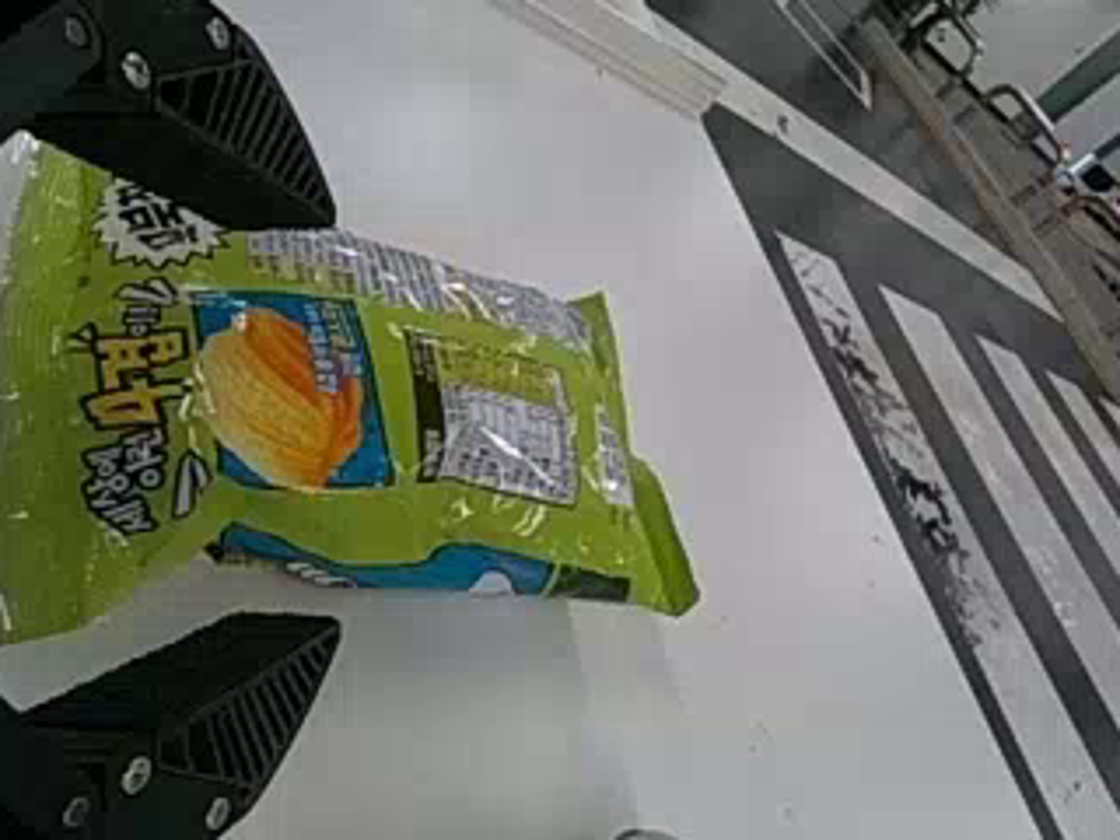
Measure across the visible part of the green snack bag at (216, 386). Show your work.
Actual span ≈ 21.1 cm
Edge pixels: (0, 395), (619, 371)
Span in pixels = √((619 − 0)² + (395 − 371)²) = 619 px
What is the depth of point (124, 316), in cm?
20.9
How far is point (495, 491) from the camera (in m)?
0.251
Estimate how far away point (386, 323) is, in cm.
24.8
